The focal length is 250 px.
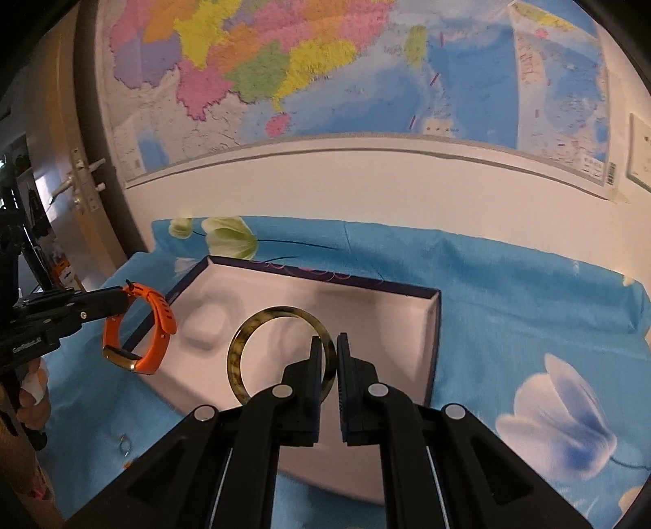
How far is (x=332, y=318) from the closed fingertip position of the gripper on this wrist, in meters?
0.117

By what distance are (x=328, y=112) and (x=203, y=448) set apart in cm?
29.7

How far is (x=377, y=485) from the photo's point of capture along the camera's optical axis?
125 mm

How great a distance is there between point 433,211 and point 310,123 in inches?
6.92

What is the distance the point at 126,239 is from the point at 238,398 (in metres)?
0.682

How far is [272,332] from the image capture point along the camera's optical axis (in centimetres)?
24.2

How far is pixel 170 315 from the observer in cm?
13.7

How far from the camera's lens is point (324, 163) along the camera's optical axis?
10.85 inches

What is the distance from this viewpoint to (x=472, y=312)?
0.745 feet

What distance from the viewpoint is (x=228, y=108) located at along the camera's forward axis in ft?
0.849

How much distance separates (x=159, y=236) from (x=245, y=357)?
0.423 meters

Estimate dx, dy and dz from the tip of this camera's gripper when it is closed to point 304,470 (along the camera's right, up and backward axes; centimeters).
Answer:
(-1.7, -9.8, -1.1)

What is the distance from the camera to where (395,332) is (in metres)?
0.225

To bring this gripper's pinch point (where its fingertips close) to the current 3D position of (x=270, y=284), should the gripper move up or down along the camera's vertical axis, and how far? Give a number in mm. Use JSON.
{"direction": "up", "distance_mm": 33}

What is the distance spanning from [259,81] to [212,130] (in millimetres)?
111

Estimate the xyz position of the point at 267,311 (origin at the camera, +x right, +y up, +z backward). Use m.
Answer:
(-0.035, -0.018, -0.143)

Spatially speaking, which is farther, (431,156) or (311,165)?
(311,165)

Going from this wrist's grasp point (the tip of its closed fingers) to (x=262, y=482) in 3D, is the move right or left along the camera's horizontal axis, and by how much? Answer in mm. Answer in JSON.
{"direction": "left", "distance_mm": 16}

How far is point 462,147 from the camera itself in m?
0.203

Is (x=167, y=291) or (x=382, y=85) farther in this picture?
(x=167, y=291)

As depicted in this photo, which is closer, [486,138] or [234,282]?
[486,138]

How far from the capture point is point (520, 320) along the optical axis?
20.7 cm

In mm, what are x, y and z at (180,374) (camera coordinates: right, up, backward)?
(-150, -95, -211)

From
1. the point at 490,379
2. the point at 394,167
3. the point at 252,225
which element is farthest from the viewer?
the point at 252,225

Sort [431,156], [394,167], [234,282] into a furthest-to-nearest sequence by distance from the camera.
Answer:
[234,282] → [394,167] → [431,156]

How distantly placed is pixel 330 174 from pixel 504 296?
26.0 cm

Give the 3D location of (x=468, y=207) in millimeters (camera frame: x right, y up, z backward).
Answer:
(160, 84, -241)
